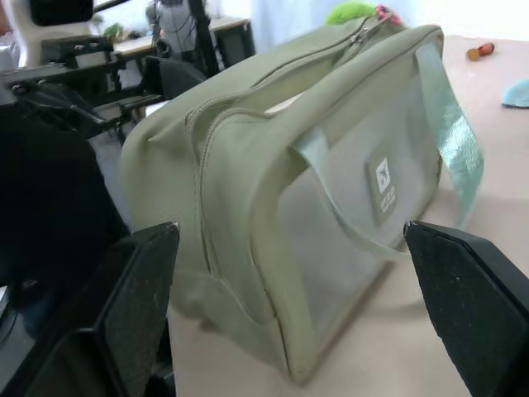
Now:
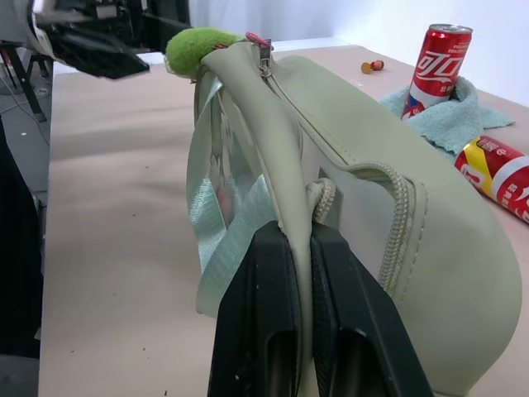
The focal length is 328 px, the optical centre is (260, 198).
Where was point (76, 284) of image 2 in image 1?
[207, 349]
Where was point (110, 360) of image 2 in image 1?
out of view
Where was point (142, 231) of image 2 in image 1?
hidden
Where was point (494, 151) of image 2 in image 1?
out of view
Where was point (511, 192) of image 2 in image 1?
out of view
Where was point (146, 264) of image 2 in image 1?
hidden
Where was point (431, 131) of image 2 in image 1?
out of view
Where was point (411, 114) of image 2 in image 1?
out of view
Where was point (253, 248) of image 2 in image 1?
on the gripper
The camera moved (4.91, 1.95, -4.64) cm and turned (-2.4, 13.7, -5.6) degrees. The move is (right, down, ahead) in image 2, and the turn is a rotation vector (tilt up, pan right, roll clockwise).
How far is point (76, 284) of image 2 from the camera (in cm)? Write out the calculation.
In image 1: (207, 349)
Lens distortion: small
With the camera's turn undone = (207, 349) rotated by (2.4, -13.7, 5.6) degrees = (108, 333)
Parallax in y = 333 - 284 = 49 px
Pixels from centre = 333 - 198 = 135 px
Depth = (focal length · move down - pixels from centre · move ahead) / parallax = (328 · 1.95 - 135 · (-4.64)) / 49 = (639.6 - (-626.4)) / 49 = 1266 / 49 = 25.8 cm
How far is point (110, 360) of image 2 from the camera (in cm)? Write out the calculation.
In image 1: out of view, so can't triangulate
Estimated depth ≈ 21.2 cm
